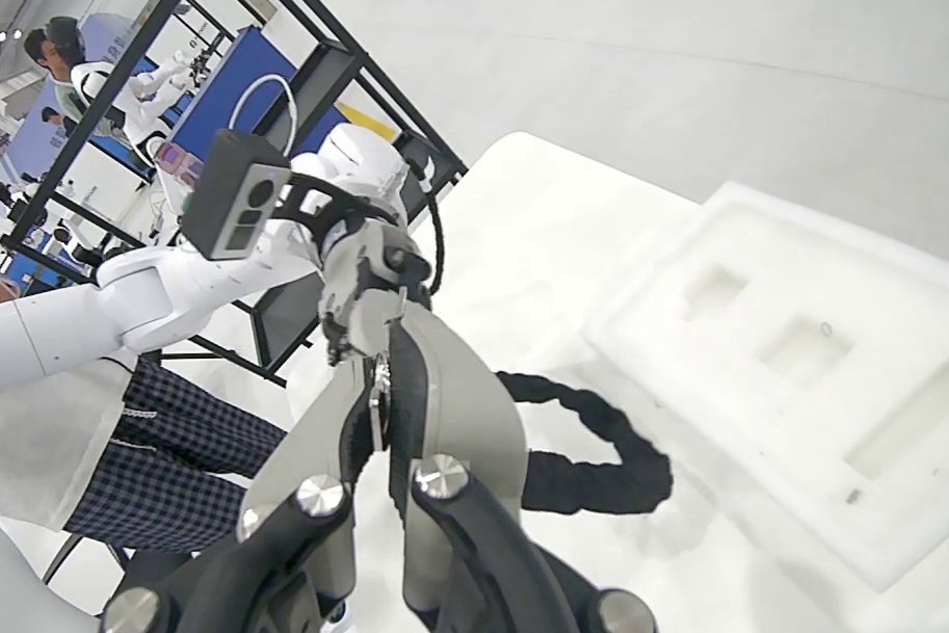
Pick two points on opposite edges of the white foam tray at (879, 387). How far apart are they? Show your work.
True size ≈ 20.5 cm
Opposite edges: (743, 470), (927, 256)
Size in pixels = sqrt((927 - 743)^2 + (470 - 256)^2) = 282 px
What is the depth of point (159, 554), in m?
1.189
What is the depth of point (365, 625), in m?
0.572
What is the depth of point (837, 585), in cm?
32.3
